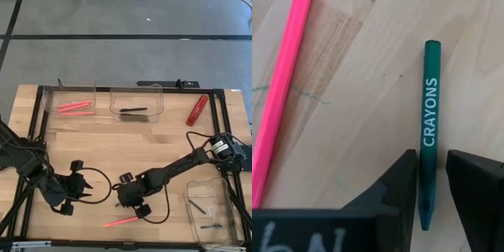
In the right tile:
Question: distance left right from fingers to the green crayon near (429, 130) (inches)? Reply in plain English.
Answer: The left-right offset of the green crayon near (429, 130) with respect to the end effector is 0.1 inches left.

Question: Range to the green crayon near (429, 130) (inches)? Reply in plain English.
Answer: Relative to the camera, the green crayon near (429, 130) sits at a depth of 3.8 inches.

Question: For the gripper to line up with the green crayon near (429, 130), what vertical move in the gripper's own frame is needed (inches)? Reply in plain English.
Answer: On the wrist cam picture, the green crayon near (429, 130) is away from where the fingers aim, vertically, by 0.8 inches up.

